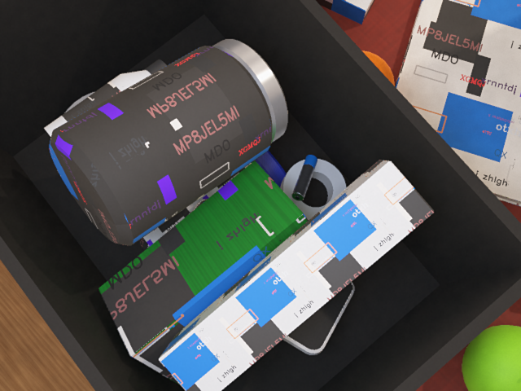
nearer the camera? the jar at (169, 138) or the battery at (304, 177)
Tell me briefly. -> The closer one is the jar.
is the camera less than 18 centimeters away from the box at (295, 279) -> No
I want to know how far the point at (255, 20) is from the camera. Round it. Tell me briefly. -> 51 centimeters from the camera.
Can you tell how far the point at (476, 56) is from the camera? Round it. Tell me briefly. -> 61 centimeters from the camera.
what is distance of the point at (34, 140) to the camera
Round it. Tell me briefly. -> Its depth is about 62 centimeters.
